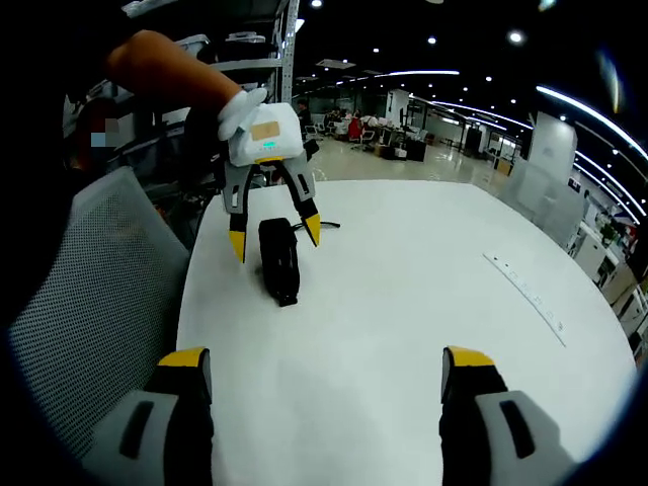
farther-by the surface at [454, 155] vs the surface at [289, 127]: 181.1 inches
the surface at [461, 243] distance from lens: 16.6 inches
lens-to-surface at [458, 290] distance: 12.0 inches
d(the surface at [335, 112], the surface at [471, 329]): 251.3 inches
